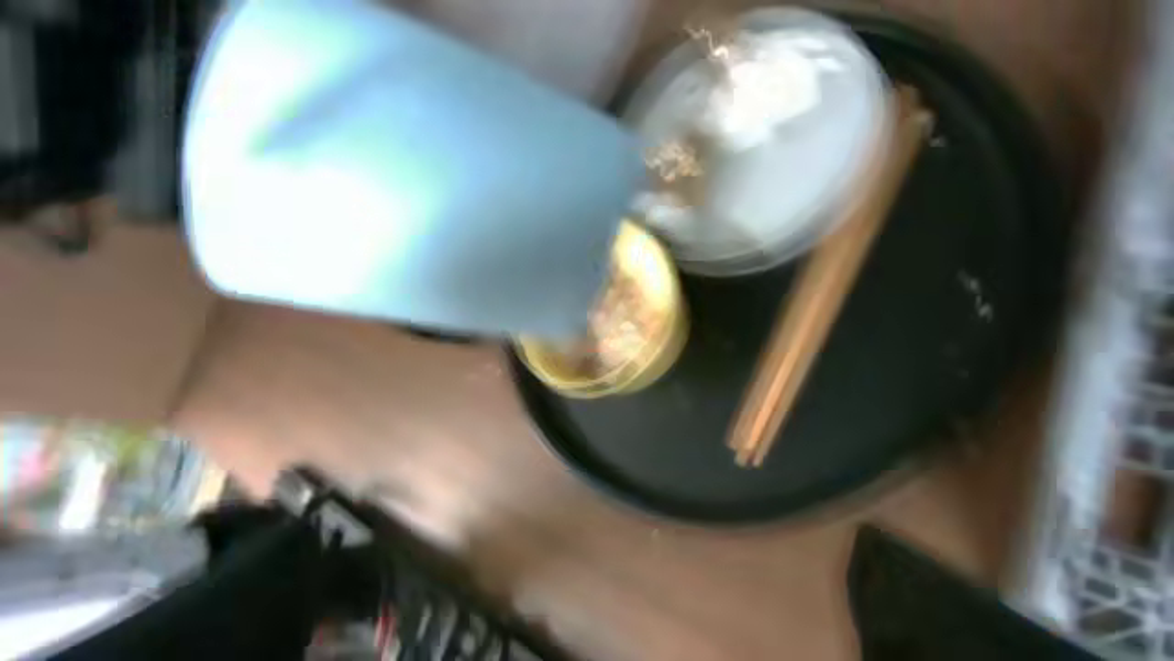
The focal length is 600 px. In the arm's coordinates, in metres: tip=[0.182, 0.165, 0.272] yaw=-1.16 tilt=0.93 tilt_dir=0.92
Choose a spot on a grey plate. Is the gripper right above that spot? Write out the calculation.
Grey plate: at (771, 147)
Going straight down, the gripper lands at: (871, 545)
Error right in the picture ≈ -0.024 m
Error up in the picture ≈ 0.258 m
Picture right, in the arm's axes = (cos(yaw), sin(yaw)) = (cos(-1.16), sin(-1.16)) = (0.399, -0.917)
Picture up, in the arm's axes = (-sin(yaw), cos(yaw)) = (0.917, 0.399)
Move = error right · picture right + error up · picture up = -0.024 · (0.399, -0.917) + 0.258 · (0.917, 0.399) = (0.227, 0.125) m
New position = tip + move = (0.182, 0.165) + (0.227, 0.125) = (0.409, 0.290) m
Distance to move = √(0.227² + 0.125²) = 0.259 m
Lined up (within 0.02 m)? 0.259 ≥ 0.02, so no
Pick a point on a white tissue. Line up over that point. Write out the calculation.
White tissue: at (780, 92)
Going straight down, the gripper lands at: (871, 545)
Error right in the picture ≈ -0.010 m
Error up in the picture ≈ 0.285 m
Picture right, in the arm's axes = (cos(yaw), sin(yaw)) = (cos(-1.16), sin(-1.16)) = (0.399, -0.917)
Picture up, in the arm's axes = (-sin(yaw), cos(yaw)) = (0.917, 0.399)
Move = error right · picture right + error up · picture up = -0.010 · (0.399, -0.917) + 0.285 · (0.917, 0.399) = (0.257, 0.123) m
New position = tip + move = (0.182, 0.165) + (0.257, 0.123) = (0.439, 0.288) m
Distance to move = √(0.257² + 0.123²) = 0.285 m
Lined up before the move (within 0.02 m)? 0.285 ≥ 0.02, so no
